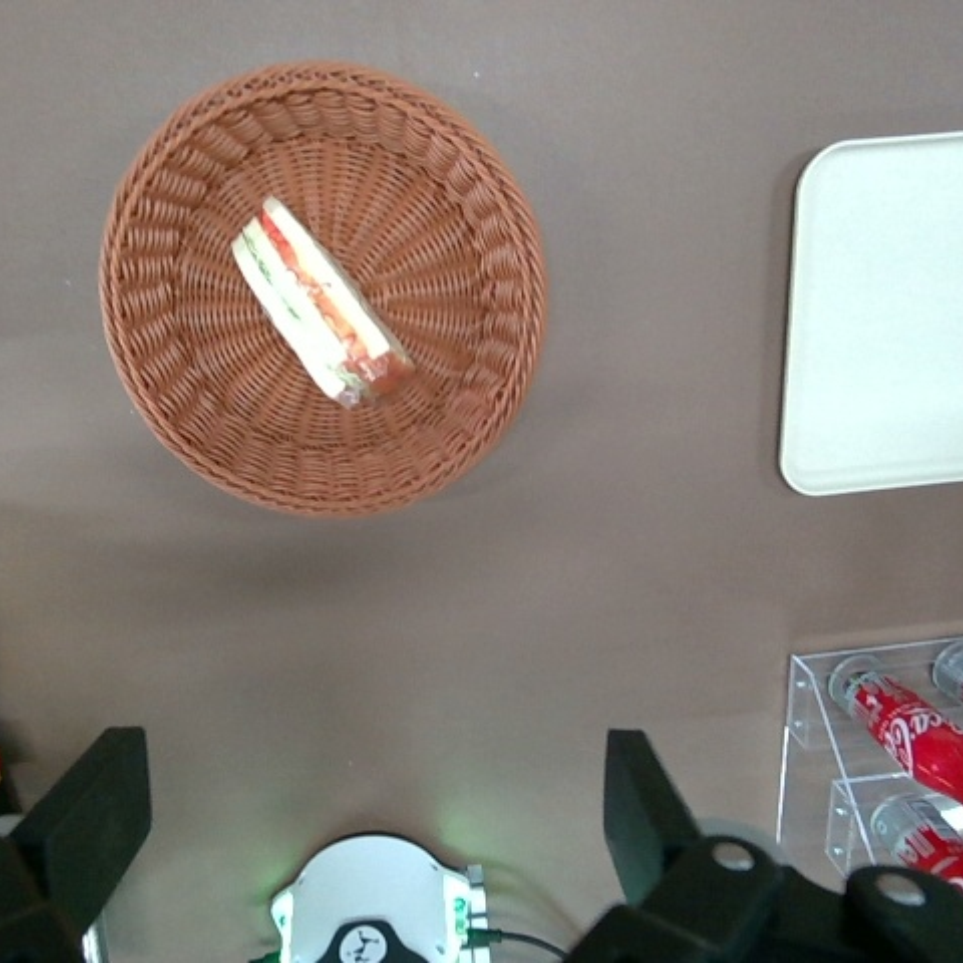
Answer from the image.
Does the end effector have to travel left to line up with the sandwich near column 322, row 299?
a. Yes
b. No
a.
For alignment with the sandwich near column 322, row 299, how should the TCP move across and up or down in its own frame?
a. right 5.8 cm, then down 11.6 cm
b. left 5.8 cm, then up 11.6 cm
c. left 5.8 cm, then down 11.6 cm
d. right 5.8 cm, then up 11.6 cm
b.
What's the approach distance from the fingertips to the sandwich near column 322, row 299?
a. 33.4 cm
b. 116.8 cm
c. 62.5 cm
a.
